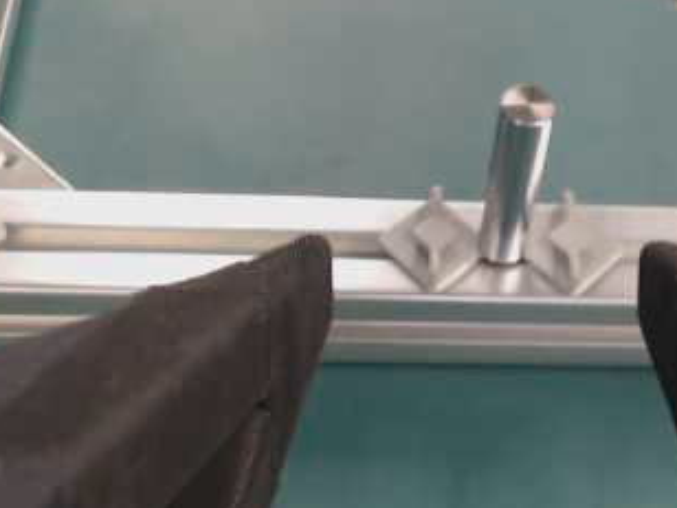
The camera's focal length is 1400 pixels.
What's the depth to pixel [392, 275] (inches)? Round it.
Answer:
13 inches
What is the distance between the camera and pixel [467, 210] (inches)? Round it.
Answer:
13 inches
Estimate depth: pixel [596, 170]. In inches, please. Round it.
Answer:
15 inches
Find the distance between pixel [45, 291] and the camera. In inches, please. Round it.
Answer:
13 inches
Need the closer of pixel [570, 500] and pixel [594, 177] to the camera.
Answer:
pixel [570, 500]
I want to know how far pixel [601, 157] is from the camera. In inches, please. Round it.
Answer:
15 inches
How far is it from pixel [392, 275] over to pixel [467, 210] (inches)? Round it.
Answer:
1 inch
